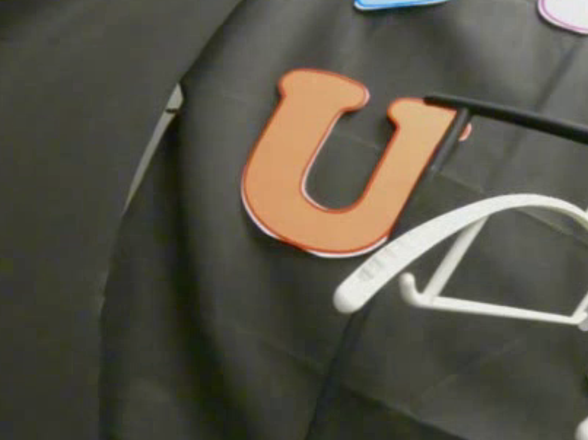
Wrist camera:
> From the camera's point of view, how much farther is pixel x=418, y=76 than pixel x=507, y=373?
Approximately 8.6 cm
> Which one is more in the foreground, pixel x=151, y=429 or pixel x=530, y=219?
Pixel x=530, y=219
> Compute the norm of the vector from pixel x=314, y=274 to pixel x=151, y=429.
Approximately 46.6 cm
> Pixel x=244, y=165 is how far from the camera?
Approximately 67.1 cm
